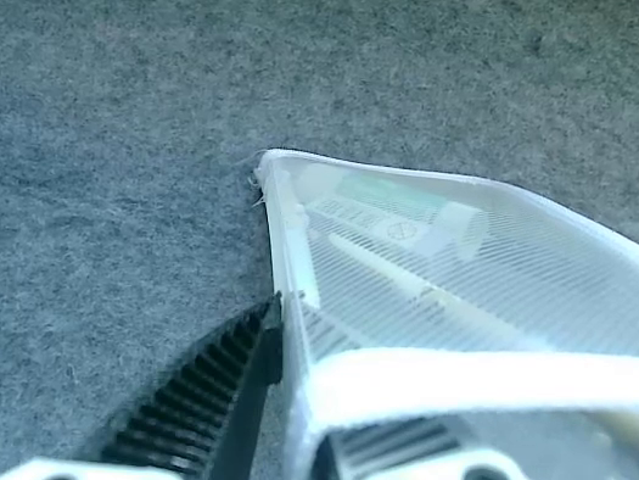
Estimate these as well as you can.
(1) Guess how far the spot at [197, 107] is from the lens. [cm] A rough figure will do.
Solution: 28 centimetres
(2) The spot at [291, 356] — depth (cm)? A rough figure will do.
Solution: 12 centimetres
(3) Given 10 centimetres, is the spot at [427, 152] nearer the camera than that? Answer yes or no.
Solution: No
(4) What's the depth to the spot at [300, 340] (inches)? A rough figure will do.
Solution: 4 inches
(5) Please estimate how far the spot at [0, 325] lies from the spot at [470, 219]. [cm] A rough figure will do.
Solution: 22 centimetres
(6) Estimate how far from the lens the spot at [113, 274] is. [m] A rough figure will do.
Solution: 0.26 metres
